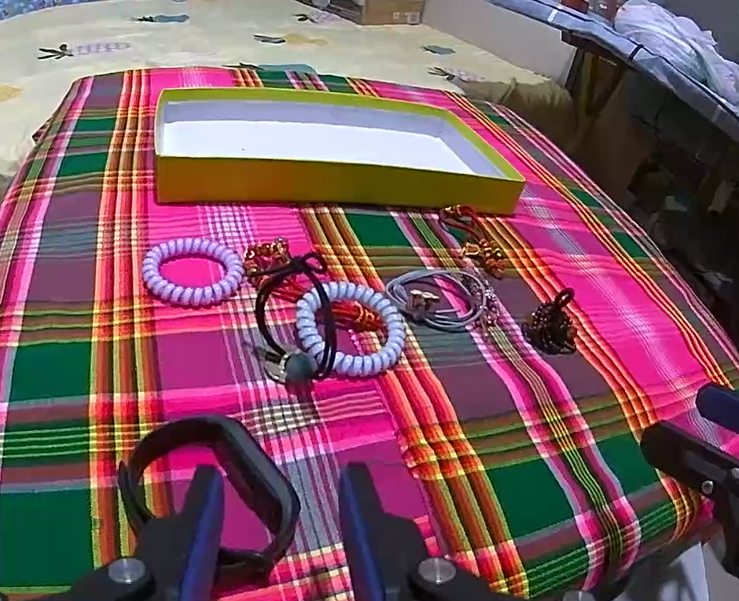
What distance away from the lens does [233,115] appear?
40.0 centimetres

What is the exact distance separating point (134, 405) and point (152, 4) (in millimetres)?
1473

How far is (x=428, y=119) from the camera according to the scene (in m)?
0.470

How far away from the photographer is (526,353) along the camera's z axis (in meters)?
0.266

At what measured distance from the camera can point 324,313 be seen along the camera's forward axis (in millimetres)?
226

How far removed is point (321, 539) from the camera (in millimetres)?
157

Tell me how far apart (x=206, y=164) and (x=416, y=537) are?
255mm

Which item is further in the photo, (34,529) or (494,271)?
(494,271)

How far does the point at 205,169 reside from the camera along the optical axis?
0.280 m

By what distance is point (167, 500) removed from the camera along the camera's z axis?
5.94 inches

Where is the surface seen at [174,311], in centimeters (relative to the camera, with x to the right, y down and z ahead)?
(-9.4, 0.4, 22.1)

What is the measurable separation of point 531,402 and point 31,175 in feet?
1.184

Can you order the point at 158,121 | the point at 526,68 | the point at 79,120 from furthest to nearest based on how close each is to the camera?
the point at 526,68 > the point at 79,120 > the point at 158,121

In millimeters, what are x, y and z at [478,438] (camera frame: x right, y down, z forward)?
(51, 61, 210)

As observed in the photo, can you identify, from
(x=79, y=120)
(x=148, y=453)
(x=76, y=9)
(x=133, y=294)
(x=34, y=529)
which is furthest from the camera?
(x=76, y=9)

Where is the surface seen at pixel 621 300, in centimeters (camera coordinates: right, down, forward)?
(20.2, -0.5, 34.8)

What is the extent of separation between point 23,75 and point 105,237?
0.706 m

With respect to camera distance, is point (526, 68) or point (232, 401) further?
point (526, 68)

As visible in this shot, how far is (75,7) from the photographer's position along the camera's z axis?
3.346 ft

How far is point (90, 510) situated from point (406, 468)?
124mm

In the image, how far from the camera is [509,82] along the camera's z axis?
1.165 m

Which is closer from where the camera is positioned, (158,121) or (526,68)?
(158,121)

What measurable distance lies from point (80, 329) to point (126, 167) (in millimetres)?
167
